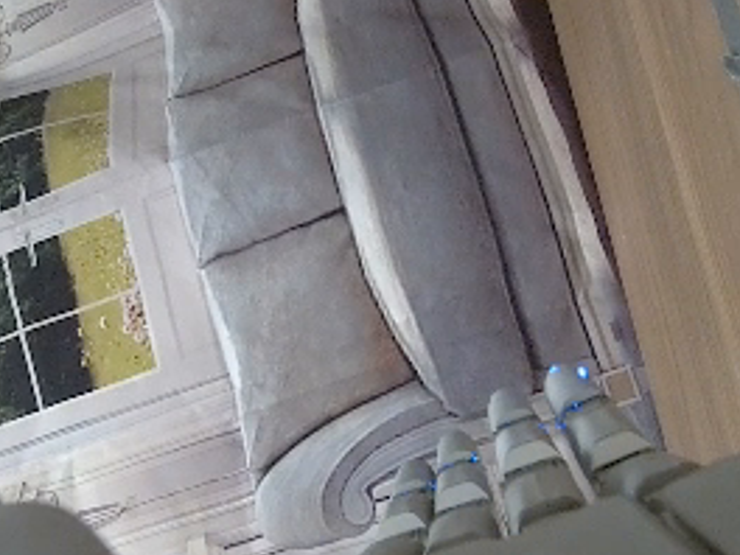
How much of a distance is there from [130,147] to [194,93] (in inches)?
3.35

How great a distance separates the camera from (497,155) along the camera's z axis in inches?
22.83

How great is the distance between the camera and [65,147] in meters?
0.654

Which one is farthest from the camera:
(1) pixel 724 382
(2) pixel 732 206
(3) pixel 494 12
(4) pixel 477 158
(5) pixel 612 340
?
(3) pixel 494 12

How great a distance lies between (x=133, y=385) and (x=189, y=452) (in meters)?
0.084

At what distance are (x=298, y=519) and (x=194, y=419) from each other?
136 mm

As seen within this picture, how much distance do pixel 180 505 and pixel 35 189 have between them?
0.331 meters

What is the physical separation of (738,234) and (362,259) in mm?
317

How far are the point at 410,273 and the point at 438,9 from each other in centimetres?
26.2

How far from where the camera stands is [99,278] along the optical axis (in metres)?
0.606

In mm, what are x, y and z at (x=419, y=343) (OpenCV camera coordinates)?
(43, 55, 538)

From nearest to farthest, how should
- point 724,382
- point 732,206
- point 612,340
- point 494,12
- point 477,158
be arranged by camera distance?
point 732,206, point 724,382, point 612,340, point 477,158, point 494,12

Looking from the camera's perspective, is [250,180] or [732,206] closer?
[732,206]

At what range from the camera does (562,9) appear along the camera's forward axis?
58.3 centimetres

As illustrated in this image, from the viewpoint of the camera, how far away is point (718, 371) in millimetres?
353

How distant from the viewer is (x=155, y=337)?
58.5 cm

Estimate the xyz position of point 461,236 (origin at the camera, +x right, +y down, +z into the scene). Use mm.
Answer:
(80, -29, 559)

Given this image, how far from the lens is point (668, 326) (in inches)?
16.77

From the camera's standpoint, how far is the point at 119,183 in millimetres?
624

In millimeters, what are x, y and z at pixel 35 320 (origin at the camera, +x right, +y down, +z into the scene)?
(-327, 42, 607)

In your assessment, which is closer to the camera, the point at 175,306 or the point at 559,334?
the point at 559,334

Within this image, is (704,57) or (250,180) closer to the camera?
(704,57)

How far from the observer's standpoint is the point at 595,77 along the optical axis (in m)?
0.512
